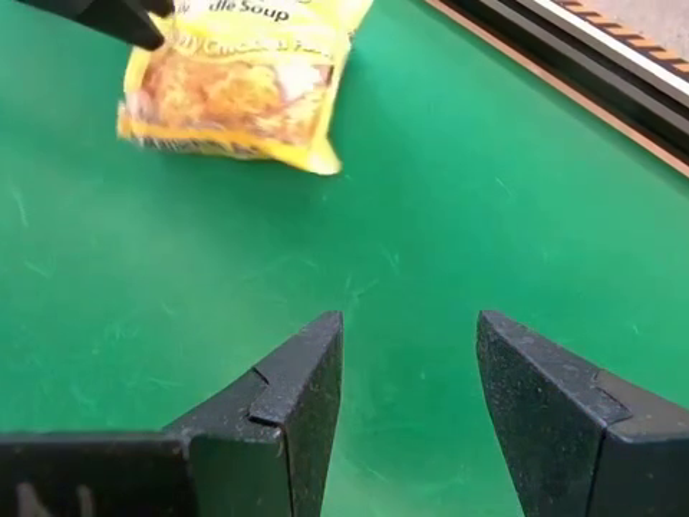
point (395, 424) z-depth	23.4 centimetres.
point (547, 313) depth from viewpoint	23.5 centimetres.
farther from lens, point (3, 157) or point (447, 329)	Point (3, 157).
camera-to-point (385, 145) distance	28.5 centimetres.
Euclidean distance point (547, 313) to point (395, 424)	9.6 centimetres.
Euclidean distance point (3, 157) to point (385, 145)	27.0 centimetres.
